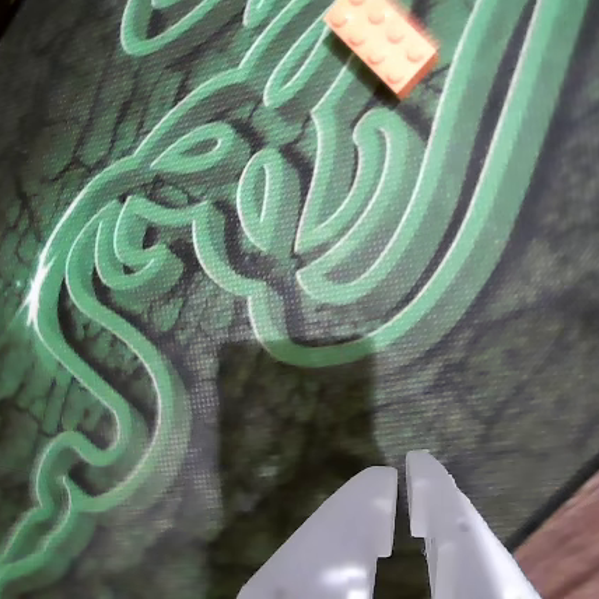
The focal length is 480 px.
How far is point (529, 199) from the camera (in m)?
0.153
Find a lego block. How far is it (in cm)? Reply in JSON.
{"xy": [379, 32], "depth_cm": 15.0}
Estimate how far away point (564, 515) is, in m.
0.155
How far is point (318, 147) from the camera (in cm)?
16.8
